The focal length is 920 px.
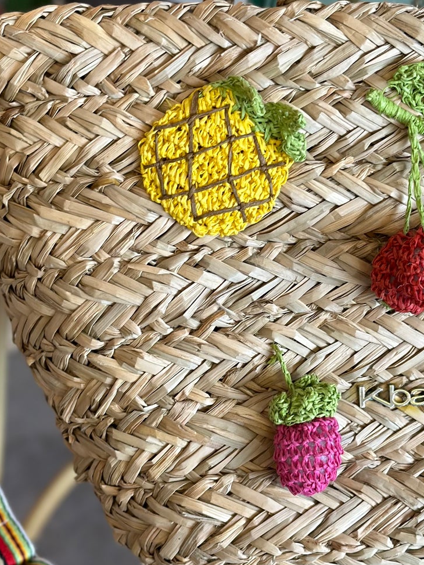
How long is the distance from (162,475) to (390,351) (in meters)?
0.14

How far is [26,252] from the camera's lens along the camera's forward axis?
49 centimetres

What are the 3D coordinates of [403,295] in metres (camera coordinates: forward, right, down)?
(0.46, 0.10, 0.01)

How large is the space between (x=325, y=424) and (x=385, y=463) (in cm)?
5

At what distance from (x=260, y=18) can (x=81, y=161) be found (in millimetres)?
115

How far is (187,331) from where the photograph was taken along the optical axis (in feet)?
1.59

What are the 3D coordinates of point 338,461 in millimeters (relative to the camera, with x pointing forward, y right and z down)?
(477, 66, 93)

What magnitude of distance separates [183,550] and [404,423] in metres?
0.14

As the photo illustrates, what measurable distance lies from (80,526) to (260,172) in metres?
0.81

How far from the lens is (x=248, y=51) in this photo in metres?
0.46

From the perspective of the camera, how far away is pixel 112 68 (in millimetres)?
461

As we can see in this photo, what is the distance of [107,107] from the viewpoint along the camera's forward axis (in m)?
0.46

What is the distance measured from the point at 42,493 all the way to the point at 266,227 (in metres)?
0.62

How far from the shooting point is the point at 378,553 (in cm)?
49

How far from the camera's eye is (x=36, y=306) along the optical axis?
1.63 feet

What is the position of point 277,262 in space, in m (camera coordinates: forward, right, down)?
(0.48, 0.03, -0.01)

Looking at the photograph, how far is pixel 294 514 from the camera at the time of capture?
1.58ft

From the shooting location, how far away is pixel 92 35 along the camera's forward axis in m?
0.46
